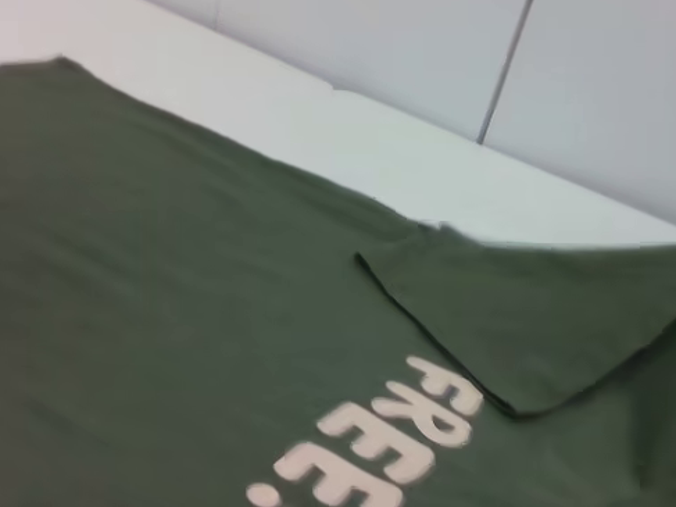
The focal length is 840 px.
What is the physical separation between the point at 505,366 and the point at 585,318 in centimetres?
8.4

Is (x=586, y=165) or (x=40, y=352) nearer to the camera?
(x=40, y=352)

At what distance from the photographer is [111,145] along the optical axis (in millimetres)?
644

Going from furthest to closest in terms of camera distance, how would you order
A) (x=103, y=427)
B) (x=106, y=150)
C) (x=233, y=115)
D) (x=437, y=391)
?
(x=233, y=115), (x=106, y=150), (x=437, y=391), (x=103, y=427)

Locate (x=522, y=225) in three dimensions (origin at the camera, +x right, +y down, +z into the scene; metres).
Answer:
(0.160, -0.024, 0.730)

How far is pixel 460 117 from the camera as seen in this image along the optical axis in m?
0.946

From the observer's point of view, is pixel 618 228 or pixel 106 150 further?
pixel 618 228

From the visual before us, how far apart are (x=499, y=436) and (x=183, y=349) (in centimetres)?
16.4

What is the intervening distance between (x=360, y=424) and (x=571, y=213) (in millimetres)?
465

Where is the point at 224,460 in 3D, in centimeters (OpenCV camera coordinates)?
(-4.8, 8.7, 35.7)

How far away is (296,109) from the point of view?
86.7cm

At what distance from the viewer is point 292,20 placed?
101.7 centimetres

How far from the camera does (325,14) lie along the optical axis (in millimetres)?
993

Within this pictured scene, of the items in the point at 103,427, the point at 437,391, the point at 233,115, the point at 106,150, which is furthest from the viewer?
the point at 233,115

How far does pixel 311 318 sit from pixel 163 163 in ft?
0.708

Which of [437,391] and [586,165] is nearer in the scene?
[437,391]

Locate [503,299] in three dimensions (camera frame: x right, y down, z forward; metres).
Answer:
(0.109, 0.030, 0.553)

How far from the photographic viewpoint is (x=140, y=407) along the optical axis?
37.4cm

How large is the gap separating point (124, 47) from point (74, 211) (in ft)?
1.371

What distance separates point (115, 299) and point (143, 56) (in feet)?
1.648

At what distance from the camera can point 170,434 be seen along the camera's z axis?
14.26 inches

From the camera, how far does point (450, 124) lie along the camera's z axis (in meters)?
0.952

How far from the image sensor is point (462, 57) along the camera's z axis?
0.929 meters
